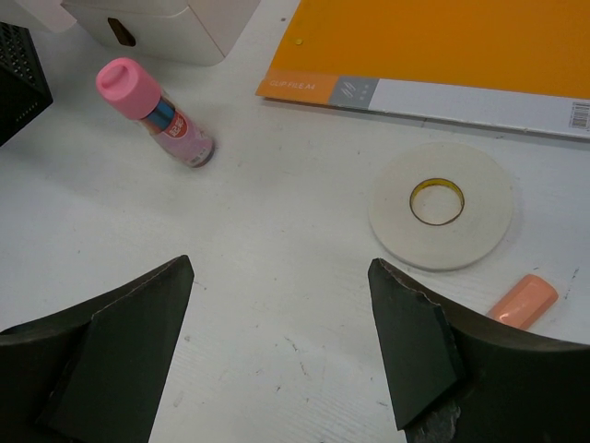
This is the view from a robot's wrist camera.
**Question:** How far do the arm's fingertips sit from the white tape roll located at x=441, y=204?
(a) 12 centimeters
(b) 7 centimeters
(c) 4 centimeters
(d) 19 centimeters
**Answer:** (d)

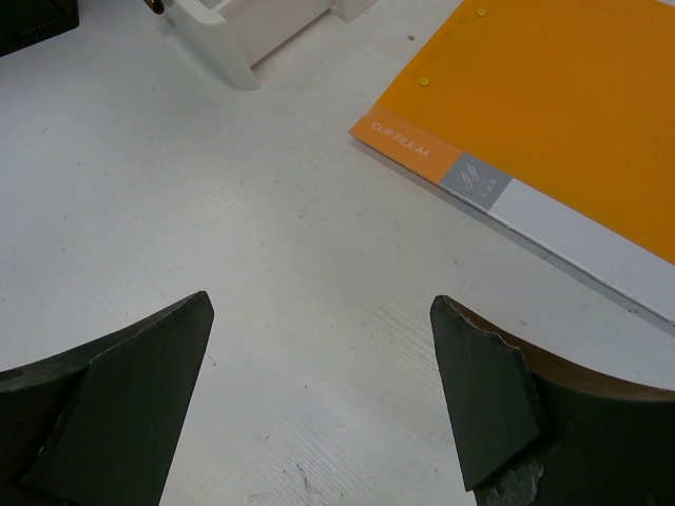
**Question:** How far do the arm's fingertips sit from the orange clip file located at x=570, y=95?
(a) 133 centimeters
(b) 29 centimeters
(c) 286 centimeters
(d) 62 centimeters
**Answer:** (b)

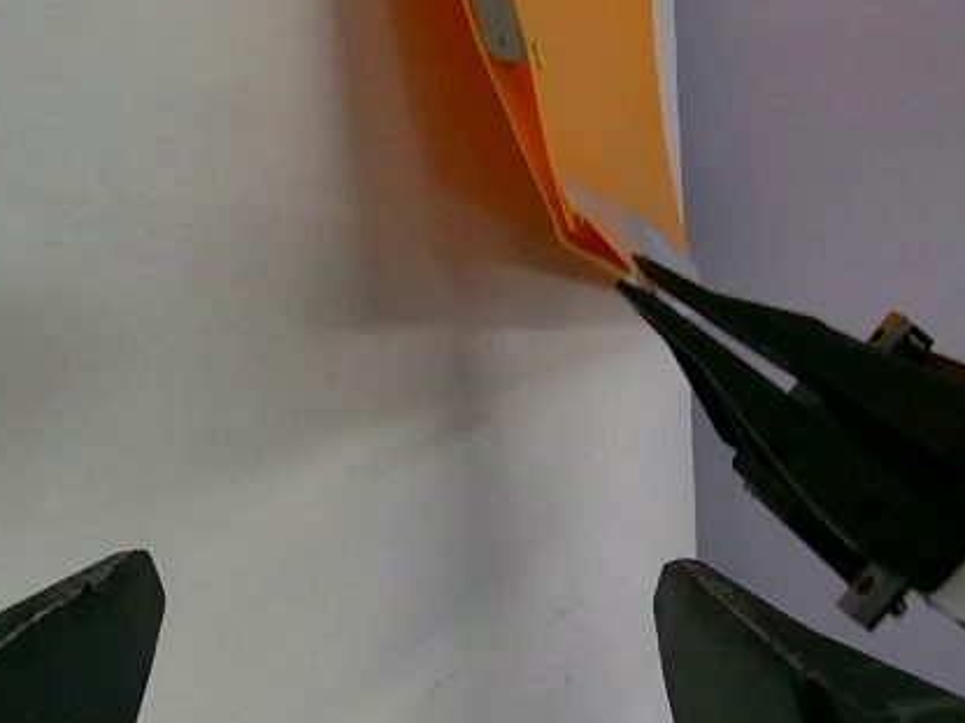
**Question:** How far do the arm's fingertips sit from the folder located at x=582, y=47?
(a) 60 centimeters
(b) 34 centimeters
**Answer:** (b)

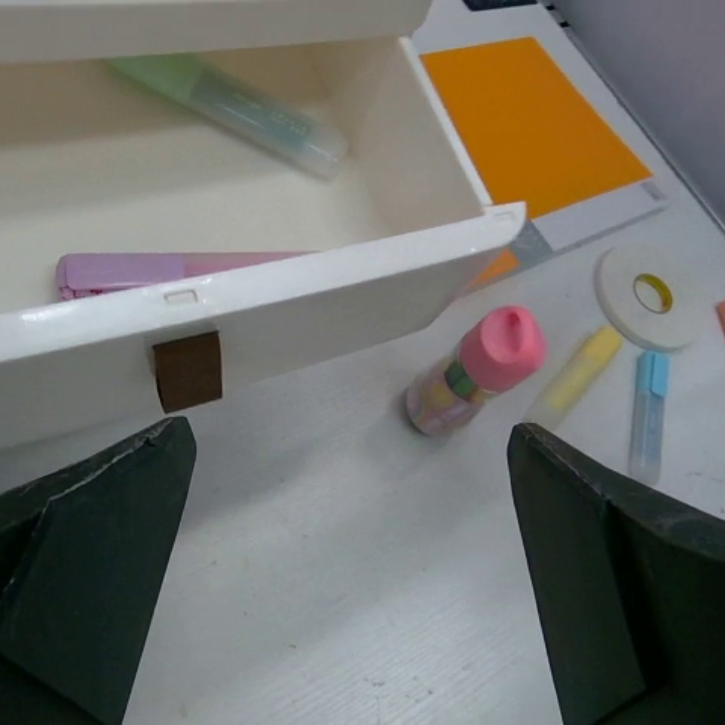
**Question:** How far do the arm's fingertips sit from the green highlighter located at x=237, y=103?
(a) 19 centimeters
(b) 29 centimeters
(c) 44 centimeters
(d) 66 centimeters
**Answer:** (a)

